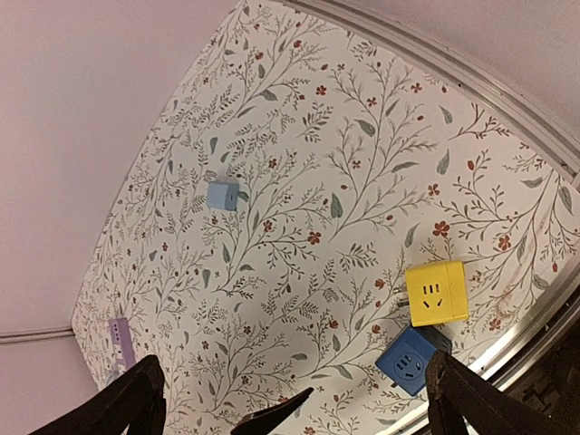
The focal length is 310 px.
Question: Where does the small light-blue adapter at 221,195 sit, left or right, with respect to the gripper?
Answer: Left

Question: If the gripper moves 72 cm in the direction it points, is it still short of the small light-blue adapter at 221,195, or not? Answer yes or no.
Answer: No

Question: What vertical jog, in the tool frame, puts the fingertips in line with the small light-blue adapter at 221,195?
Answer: Down: 7.6 cm

